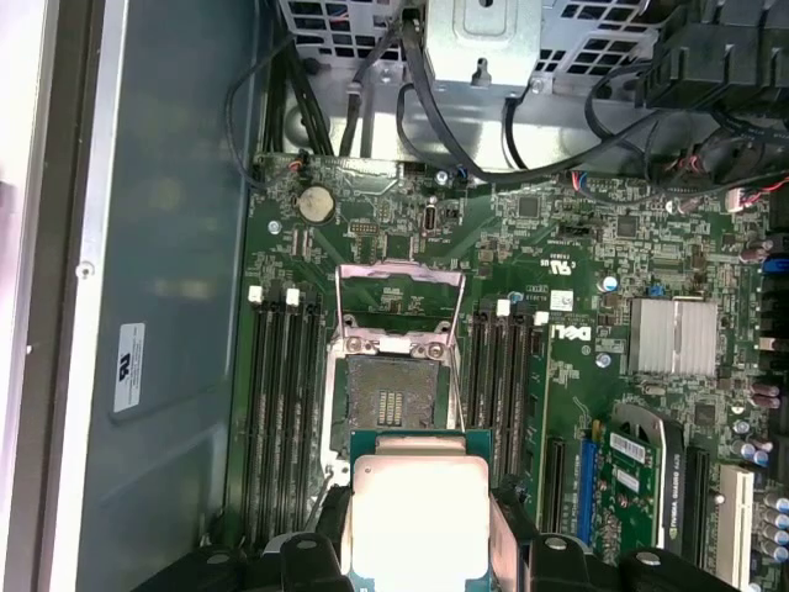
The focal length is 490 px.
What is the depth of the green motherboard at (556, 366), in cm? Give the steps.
Physical size ≈ 29.9 cm
Edges: (236, 347), (751, 378)
Apparent size = √((751 − 236)² + (378 − 347)²) = 516 px
Distance = focal length × physical size ÷ apparent size = 490 × 29.9 ÷ 516 = 28.4 cm
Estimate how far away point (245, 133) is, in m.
0.27
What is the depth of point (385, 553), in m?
0.15
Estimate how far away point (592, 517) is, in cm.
26.8
